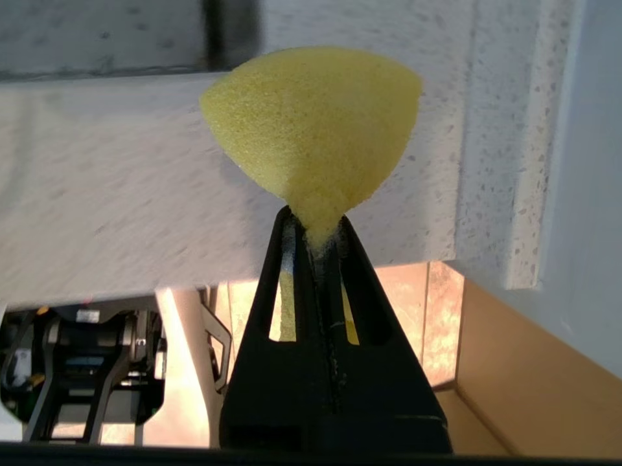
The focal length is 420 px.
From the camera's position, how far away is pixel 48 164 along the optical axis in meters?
0.185

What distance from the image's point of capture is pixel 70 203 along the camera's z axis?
189 mm

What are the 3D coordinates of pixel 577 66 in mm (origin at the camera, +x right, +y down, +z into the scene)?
(132, -83, 220)

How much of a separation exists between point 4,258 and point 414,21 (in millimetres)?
237

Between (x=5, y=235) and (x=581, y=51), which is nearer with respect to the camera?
(x=5, y=235)

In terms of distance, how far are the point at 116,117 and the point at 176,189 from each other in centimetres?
4.4

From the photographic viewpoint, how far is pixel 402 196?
240 millimetres

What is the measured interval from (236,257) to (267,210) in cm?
3.0

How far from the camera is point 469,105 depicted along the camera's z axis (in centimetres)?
23.7

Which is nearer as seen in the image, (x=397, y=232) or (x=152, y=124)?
(x=152, y=124)

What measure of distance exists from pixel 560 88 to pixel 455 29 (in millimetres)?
62

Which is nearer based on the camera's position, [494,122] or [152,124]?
[152,124]

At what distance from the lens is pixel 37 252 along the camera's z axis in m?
0.189

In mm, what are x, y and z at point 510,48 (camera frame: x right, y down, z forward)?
(105, -98, 231)

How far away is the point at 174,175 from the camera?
20.1cm

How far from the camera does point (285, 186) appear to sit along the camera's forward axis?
11.5cm

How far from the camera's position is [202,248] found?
0.698 feet

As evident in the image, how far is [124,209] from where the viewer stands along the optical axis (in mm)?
197

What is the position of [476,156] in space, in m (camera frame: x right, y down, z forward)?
(0.092, -0.043, 0.244)

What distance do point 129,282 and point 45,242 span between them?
0.044 metres
